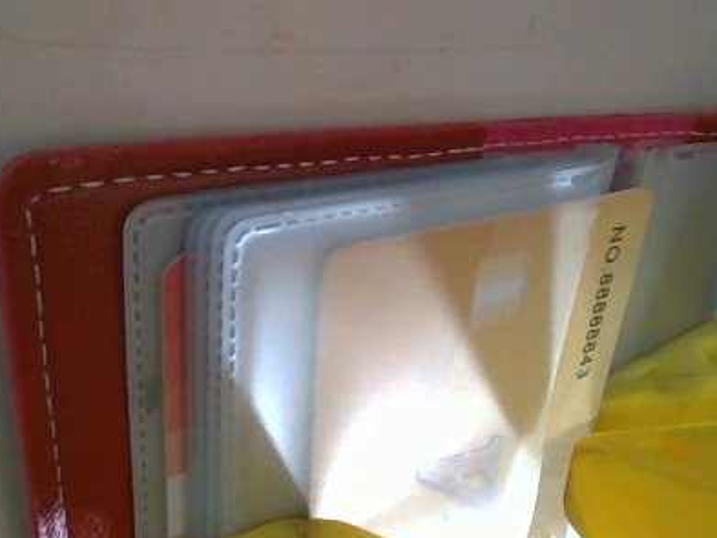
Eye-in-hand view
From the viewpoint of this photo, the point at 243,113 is 74 mm away.
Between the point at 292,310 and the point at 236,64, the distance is 26 mm.
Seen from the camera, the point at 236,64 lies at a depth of 71 mm.
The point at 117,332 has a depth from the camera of 71 mm.
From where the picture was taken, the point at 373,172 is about 82 mm away.
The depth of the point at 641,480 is 101 mm.
